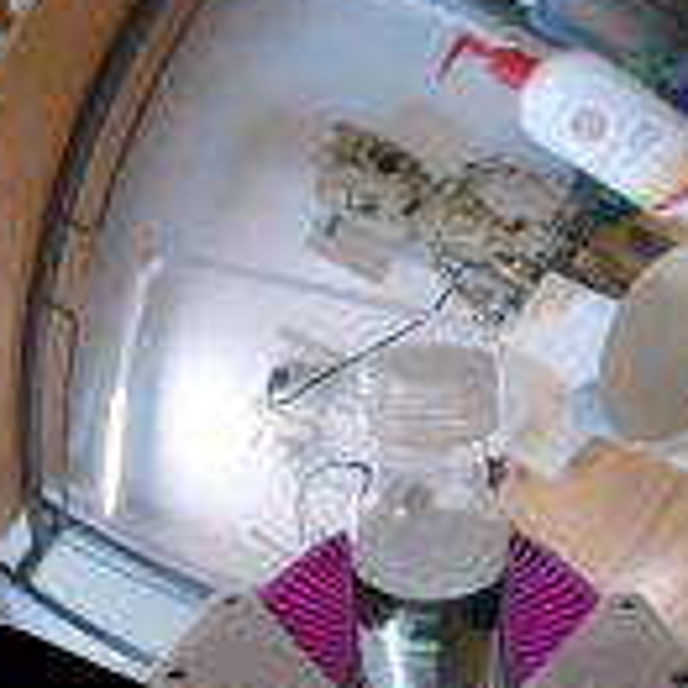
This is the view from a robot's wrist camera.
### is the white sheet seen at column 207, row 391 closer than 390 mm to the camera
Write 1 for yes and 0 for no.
0

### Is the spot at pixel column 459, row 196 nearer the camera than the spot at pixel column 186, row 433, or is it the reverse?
The spot at pixel column 459, row 196.

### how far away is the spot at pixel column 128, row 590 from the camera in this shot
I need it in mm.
620 mm.

